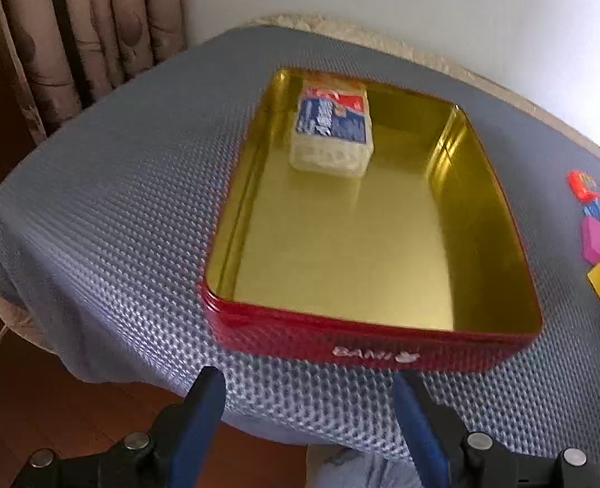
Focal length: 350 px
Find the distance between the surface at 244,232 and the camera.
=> About 23.9 centimetres.
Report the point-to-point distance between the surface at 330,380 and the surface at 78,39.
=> About 76.9 centimetres.
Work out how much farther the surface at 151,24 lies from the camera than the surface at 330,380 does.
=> About 45.8 centimetres.
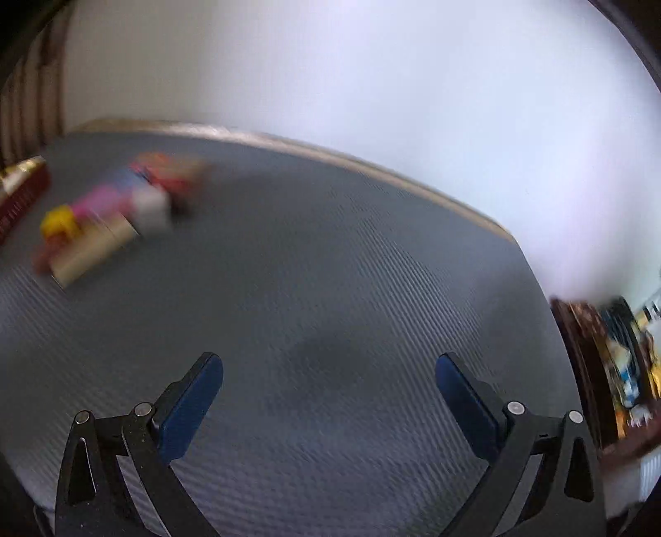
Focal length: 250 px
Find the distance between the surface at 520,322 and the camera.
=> About 26.4 centimetres.
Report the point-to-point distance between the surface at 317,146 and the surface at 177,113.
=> About 35.1 centimetres.
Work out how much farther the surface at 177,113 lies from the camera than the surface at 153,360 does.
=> About 28.7 centimetres.
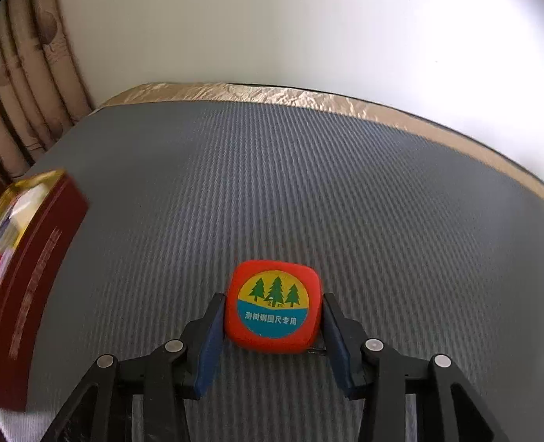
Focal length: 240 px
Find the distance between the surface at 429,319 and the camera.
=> About 12.7 centimetres.
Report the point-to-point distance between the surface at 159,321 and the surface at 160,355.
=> About 8.4 centimetres.
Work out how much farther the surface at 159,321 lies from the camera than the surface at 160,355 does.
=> About 7.2 centimetres.
